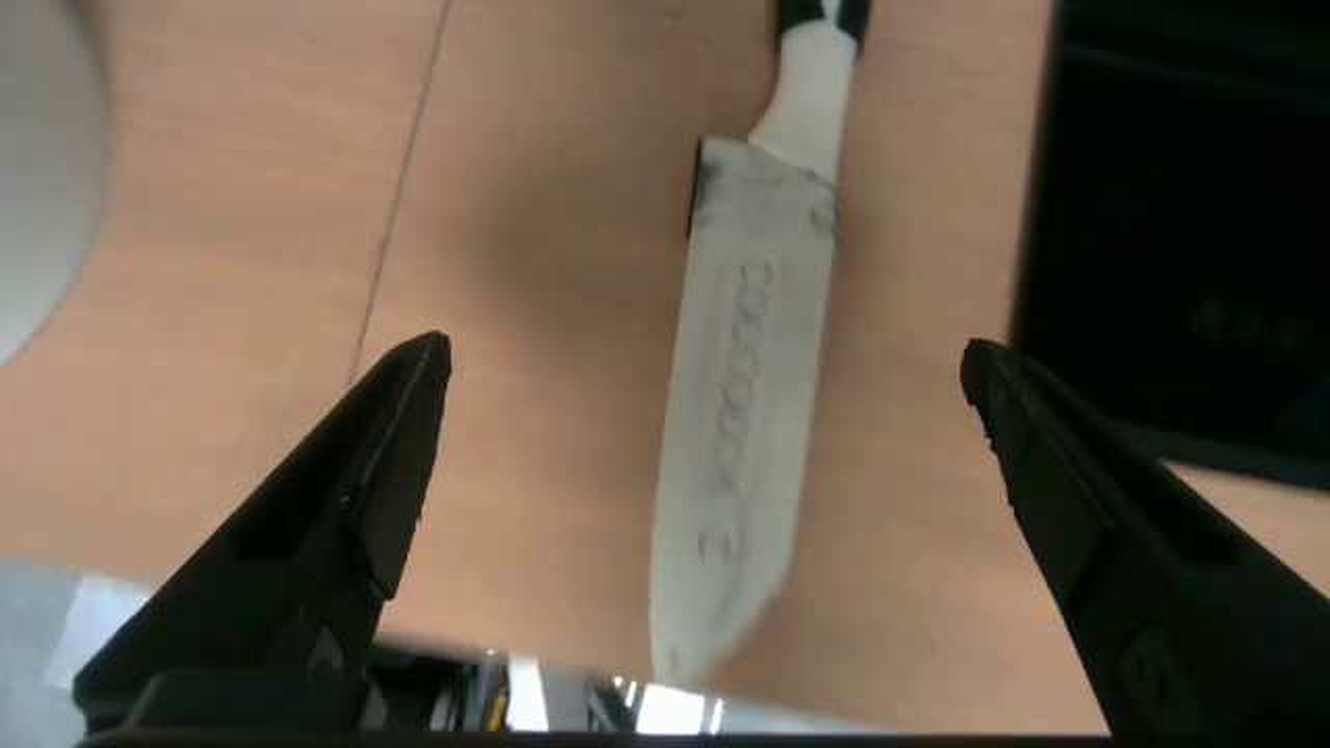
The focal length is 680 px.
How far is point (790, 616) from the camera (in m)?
0.195
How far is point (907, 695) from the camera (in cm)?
19.4
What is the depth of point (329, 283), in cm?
20.5
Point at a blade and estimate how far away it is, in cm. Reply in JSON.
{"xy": [751, 395], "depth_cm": 19.1}
